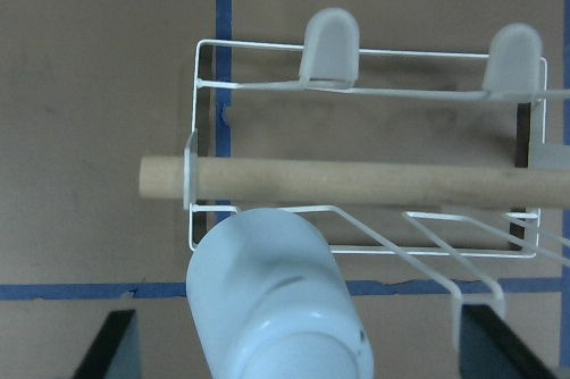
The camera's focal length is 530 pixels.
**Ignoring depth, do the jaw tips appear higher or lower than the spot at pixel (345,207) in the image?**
Lower.

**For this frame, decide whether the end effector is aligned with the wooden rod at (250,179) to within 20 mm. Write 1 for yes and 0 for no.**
0

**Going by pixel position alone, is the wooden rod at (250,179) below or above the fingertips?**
Above.

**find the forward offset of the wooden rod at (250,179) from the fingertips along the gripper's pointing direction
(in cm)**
1.3 cm forward.

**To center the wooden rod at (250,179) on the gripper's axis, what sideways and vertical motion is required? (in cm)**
1.4 cm left, then 4.1 cm up.

